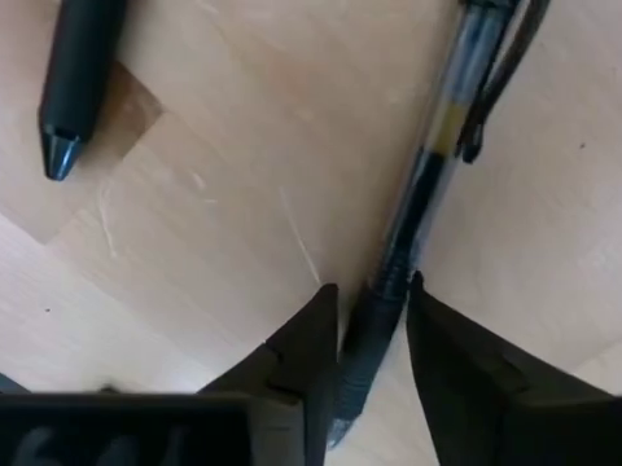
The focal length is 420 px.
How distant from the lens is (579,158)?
8.7cm

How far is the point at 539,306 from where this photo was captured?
4.01 inches

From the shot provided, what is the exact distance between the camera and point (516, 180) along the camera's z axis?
8.9 centimetres

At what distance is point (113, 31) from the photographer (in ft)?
0.287

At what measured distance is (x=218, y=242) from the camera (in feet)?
0.355

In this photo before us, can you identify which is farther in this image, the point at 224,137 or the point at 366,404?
the point at 366,404

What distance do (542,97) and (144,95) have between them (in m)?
0.084

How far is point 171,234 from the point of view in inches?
4.22

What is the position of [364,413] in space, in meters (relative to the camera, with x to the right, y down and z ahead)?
(0.016, 0.053, 0.122)

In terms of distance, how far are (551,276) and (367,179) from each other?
5.0 cm

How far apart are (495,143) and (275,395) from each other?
0.216ft

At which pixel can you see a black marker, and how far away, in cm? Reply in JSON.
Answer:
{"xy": [77, 78], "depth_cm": 8.9}

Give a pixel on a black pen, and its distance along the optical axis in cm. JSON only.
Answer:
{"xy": [433, 154], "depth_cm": 8.6}

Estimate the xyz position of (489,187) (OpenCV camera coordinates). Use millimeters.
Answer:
(39, -10, 90)

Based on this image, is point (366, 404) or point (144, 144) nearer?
point (144, 144)

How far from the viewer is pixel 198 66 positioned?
0.298ft

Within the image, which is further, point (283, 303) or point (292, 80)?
point (283, 303)

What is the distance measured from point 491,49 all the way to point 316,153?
4.2 cm

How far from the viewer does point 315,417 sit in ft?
0.226
